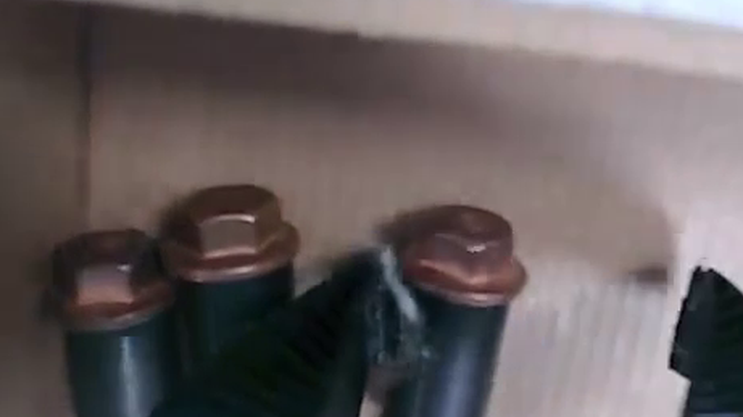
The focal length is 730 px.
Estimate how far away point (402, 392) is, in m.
0.123
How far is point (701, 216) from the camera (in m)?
0.129
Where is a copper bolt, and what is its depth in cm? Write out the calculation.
Location: (229, 232)
Edge pixels: (164, 241), (287, 223)
Apparent size = sqrt((287 - 164)**2 + (241 - 223)**2) = 124 px
True size ~ 2.0 cm
Distance = focal length * true size / apparent size = 730 * 2.0 / 124 = 11.8 cm
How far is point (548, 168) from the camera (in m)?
0.127
